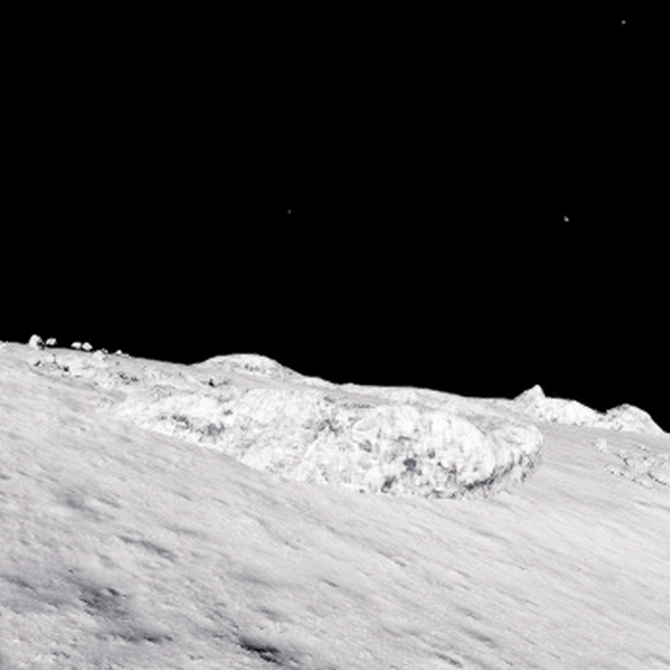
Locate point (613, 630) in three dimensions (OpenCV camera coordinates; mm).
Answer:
(5856, 6158, 12623)

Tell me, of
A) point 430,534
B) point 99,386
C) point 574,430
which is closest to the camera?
point 430,534

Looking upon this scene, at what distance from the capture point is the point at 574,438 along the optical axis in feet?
104

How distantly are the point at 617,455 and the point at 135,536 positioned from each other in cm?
2505

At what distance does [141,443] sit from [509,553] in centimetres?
1013

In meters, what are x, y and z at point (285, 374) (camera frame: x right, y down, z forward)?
(-2.71, 2.43, 40.03)

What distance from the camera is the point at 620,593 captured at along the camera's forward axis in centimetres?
1484

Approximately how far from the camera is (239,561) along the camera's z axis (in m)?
11.6

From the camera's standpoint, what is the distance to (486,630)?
11.2m

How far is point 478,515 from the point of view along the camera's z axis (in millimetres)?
18190

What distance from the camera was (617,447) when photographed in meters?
31.5

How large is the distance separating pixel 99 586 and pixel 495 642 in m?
6.37

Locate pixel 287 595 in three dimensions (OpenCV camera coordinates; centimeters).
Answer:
(-64, 418, 1060)

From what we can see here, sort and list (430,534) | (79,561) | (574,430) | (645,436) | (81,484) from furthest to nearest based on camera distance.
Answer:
(645,436), (574,430), (430,534), (81,484), (79,561)

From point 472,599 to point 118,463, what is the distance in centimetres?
871

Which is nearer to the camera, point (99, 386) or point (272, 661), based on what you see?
point (272, 661)

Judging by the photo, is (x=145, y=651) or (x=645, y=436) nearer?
(x=145, y=651)

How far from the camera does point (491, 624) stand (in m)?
11.5

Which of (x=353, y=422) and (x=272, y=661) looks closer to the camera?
(x=272, y=661)

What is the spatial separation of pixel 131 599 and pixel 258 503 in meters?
6.00

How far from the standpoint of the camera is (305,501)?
53.2ft

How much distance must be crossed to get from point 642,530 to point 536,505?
375cm

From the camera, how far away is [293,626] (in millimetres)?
9581
